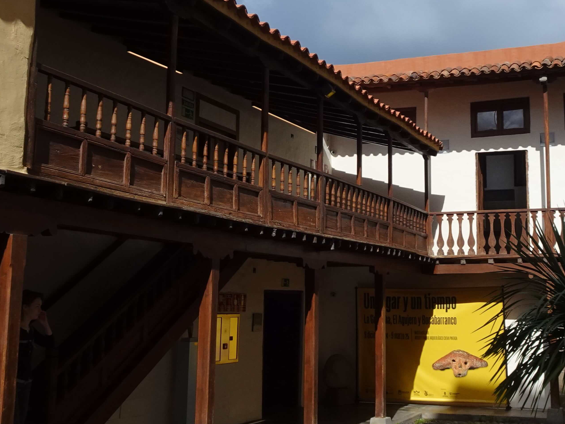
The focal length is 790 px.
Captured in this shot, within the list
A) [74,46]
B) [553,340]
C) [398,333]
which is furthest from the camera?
[398,333]

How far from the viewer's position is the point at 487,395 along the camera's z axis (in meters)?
15.3

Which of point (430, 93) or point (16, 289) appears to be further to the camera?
point (430, 93)

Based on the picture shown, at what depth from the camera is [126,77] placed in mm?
10279

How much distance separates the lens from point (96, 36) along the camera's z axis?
31.9 ft

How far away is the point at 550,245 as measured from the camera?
7.97 m

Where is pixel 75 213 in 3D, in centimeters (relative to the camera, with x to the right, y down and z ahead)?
(-167, 0, 662)

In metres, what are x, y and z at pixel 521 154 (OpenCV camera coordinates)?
(4.97, -1.19, 16.10)

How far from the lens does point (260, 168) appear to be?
9.37 meters

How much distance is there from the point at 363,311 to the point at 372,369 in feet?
3.91

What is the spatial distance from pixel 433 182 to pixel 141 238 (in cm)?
1054

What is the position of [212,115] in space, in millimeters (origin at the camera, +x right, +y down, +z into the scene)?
(-1033, -1445, 11902)

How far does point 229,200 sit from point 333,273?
9041 millimetres

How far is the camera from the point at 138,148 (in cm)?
745

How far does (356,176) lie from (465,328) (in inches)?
147

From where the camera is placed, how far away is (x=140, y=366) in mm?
8858

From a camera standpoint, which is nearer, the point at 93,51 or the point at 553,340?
the point at 553,340

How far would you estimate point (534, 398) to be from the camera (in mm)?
14081

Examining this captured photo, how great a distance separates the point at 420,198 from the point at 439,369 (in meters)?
3.63

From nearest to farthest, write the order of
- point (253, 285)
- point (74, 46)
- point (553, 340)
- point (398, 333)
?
1. point (553, 340)
2. point (74, 46)
3. point (253, 285)
4. point (398, 333)

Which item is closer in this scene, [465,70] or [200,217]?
[200,217]

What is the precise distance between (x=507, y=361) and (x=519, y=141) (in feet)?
27.1

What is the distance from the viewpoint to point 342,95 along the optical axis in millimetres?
11157
